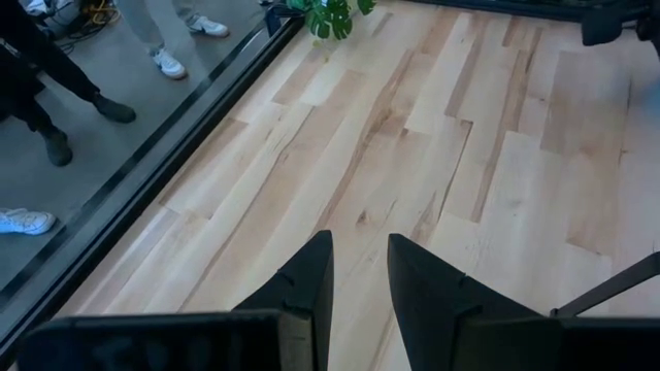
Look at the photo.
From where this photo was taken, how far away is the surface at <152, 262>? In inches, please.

16.0 inches.

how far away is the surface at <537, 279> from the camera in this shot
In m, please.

0.341 metres.

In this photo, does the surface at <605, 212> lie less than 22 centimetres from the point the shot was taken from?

No.

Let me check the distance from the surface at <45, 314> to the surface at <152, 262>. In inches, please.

4.8 inches.

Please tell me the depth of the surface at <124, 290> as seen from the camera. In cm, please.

39.1 centimetres.

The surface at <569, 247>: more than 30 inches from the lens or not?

No.

